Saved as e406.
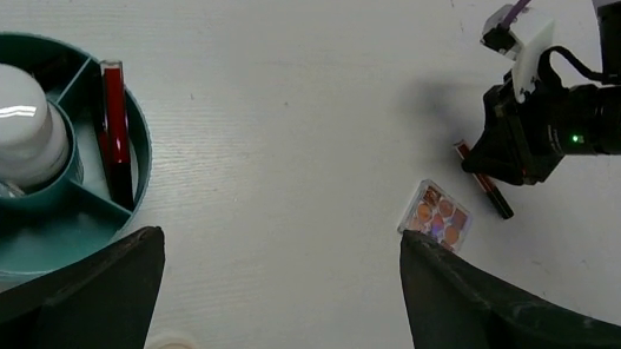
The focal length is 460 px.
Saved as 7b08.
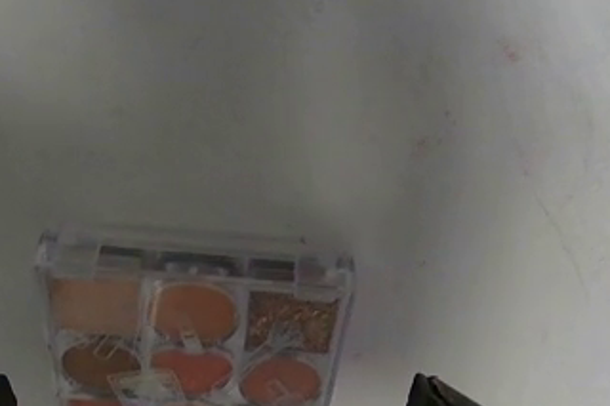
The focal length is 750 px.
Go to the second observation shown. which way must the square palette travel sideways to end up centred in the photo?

Right.

